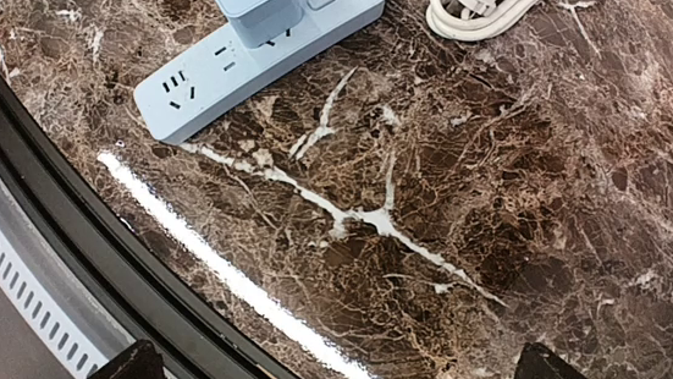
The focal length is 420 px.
Would you say the light blue power strip near (259, 49) is to the left of my fingertips? Answer yes or no. Answer: Yes
Would the gripper fingertips undershoot the light blue power strip near (259, 49) given a forward move of 8.5 cm? Answer yes or no. Answer: Yes
